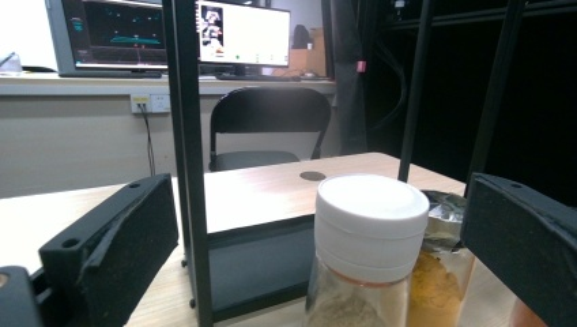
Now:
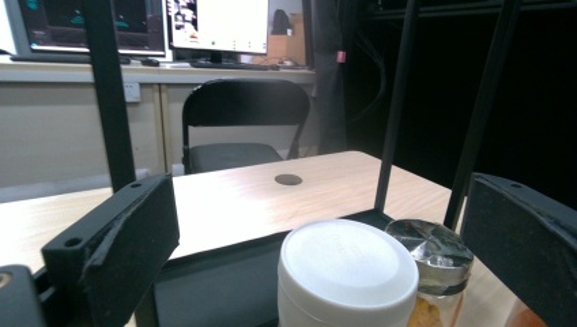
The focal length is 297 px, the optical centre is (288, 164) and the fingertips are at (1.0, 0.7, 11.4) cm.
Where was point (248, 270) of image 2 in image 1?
[280, 244]
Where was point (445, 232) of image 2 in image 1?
[459, 198]
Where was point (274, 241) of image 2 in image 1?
[301, 223]
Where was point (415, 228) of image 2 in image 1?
[431, 196]
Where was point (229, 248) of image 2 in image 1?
[262, 226]
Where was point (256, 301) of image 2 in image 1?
[288, 268]
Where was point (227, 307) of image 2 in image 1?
[264, 272]
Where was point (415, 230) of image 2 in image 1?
[431, 197]
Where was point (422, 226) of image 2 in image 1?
[438, 195]
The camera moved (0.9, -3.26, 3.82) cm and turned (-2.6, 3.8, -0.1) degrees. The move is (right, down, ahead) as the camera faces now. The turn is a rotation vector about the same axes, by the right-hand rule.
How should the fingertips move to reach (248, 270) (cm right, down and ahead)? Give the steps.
In image 1: (280, 244)
Lens distortion: small
With the camera's turn undone = (280, 244) rotated by (2.6, -3.8, 0.1) degrees = (260, 230)
Shift in y = 230 - 270 = -40 px
Pixels from centre = 230 - 164 = 66 px
Depth = (focal length × move down - pixels from centre × move ahead) / shift = (297 × (-3.26) - 66 × 3.82) / (-40) = (-968.22 - 252.12) / (-40) = -1220.34 / (-40) = 30.5 cm
Right of the camera = (x - centre x) × depth / focal length = (248 - 288) × 30.5 / 297 = -4.1 cm
Down from the camera = (y - centre y) × depth / focal length = (270 - 164) × 30.5 / 297 = 10.9 cm
From the fingertips = (right, down, depth) - fingertips = (-4.1, 10.9, 30.5) - (1.0, 0.7, 11.4) = (-5.1, 10.2, 19.1) cm
Between the fingers? no
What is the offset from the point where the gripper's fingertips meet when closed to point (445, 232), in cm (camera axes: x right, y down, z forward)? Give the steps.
In image 1: (459, 198)
Lens distortion: small
With the camera's turn undone = (459, 198) rotated by (2.6, -3.8, 0.1) degrees = (433, 184)
Shift in y = 184 - 232 = -48 px
Pixels from centre = 184 - 164 = 20 px
Depth = (focal length × move down - pixels from centre × move ahead) / shift = (297 × (-3.26) - 20 × 3.82) / (-48) = (-968.22 - 76.4) / (-48) = -1044.62 / (-48) = 21.8 cm
Right of the camera = (x - centre x) × depth / focal length = (445 - 288) × 21.8 / 297 = 11.5 cm
Down from the camera = (y - centre y) × depth / focal length = (232 - 164) × 21.8 / 297 = 5.0 cm
From the fingertips = (right, down, depth) - fingertips = (11.5, 5.0, 21.8) - (1.0, 0.7, 11.4) = (10.5, 4.3, 10.4) cm
Between the fingers? no
